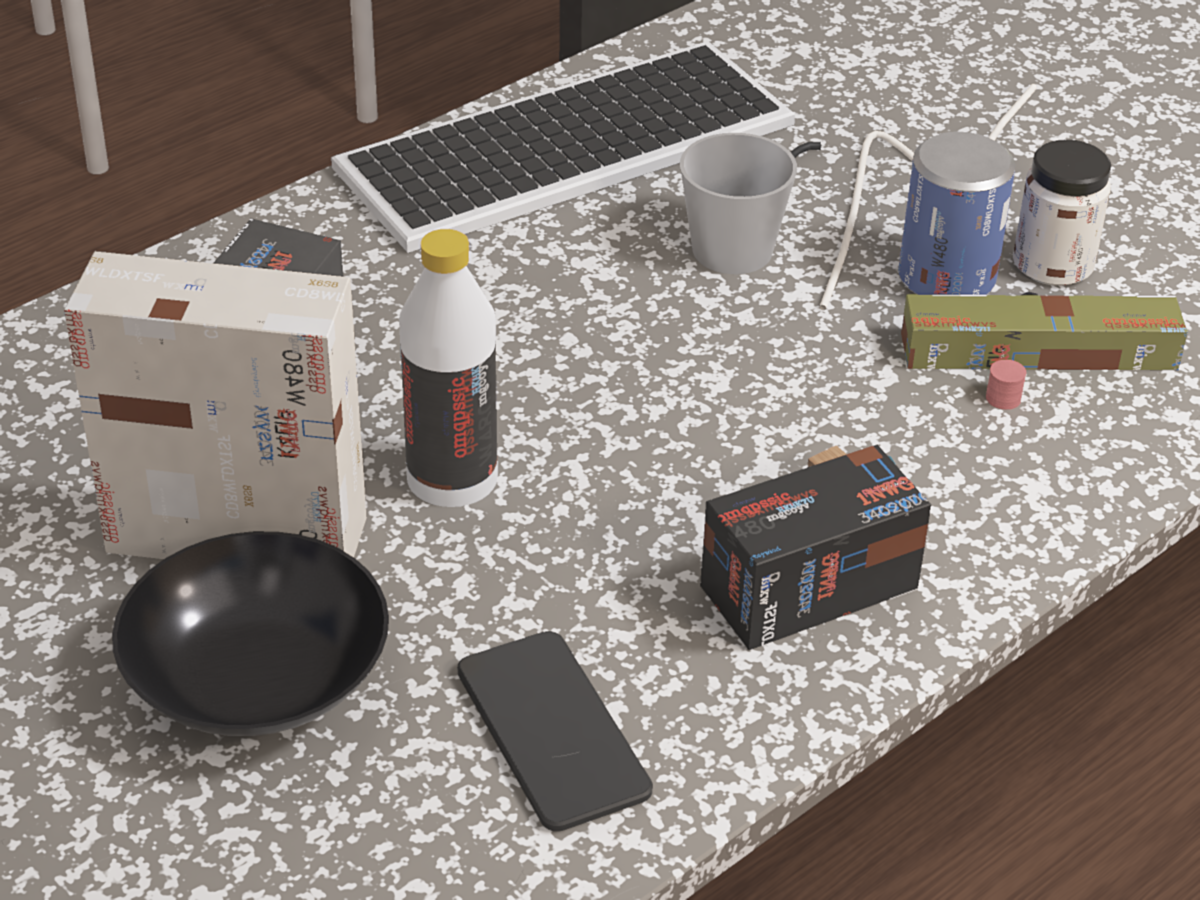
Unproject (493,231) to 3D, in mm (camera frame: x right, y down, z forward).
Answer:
(-82, -169, 1749)

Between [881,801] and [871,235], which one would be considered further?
[881,801]

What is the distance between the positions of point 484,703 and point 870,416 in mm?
385

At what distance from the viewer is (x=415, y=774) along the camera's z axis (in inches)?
52.72

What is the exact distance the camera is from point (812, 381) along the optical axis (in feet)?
5.315

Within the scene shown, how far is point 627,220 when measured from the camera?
1763 millimetres

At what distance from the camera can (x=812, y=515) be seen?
1.403 metres

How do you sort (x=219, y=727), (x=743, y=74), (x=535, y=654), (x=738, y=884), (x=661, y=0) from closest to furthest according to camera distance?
(x=219, y=727) → (x=535, y=654) → (x=743, y=74) → (x=738, y=884) → (x=661, y=0)

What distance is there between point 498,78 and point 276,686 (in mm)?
1997

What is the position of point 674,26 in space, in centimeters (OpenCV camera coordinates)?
(6.5, -37.1, 198.3)

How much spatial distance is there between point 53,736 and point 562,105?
73.6 centimetres

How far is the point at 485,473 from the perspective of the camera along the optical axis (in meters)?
1.509

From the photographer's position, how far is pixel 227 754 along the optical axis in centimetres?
134.8

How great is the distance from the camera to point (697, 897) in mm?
2174

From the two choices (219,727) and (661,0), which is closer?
(219,727)

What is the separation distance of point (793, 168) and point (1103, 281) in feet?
0.832

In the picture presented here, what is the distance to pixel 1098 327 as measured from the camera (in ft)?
5.293
